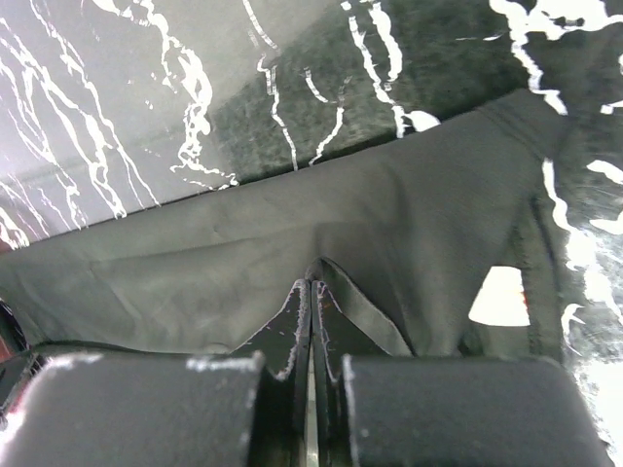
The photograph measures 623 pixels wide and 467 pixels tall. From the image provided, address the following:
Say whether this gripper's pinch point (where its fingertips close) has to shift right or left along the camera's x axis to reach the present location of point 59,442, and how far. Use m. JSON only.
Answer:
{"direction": "left", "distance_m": 0.018}

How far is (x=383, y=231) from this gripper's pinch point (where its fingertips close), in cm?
5.5

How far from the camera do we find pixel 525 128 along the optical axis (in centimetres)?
13.7

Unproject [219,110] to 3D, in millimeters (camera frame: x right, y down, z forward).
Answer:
(-51, -68, 203)

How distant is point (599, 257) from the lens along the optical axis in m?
0.150

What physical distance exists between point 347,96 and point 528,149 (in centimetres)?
7.7

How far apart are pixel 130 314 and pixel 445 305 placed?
29.6 cm

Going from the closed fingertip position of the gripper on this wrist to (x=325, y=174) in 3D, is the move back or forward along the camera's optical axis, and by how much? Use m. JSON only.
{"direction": "forward", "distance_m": 0.038}

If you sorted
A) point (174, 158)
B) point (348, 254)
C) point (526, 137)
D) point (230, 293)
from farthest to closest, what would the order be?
point (230, 293), point (174, 158), point (348, 254), point (526, 137)

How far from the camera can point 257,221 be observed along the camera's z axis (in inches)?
8.78

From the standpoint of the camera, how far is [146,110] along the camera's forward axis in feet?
0.749

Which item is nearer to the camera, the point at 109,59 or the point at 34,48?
the point at 109,59

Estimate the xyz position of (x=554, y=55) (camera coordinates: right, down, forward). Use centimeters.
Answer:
(8.1, -6.2, 12.8)

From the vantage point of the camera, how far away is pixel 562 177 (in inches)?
5.66

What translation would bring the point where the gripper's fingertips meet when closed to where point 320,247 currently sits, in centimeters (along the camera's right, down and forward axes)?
(0.5, -1.4, 6.2)

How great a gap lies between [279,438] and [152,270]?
0.916 feet

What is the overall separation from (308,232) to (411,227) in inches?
2.40

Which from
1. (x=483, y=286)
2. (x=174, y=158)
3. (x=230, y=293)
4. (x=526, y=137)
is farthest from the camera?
(x=230, y=293)

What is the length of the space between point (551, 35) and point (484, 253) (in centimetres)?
8.4

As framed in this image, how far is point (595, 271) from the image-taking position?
153 mm

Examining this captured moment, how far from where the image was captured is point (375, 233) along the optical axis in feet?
0.617

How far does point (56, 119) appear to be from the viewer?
274 mm

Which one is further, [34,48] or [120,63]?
[34,48]

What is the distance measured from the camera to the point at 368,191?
179 millimetres

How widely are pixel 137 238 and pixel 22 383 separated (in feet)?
1.007

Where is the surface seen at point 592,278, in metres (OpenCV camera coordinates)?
(0.114, 0.017, 0.155)

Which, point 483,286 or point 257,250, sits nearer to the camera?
point 483,286
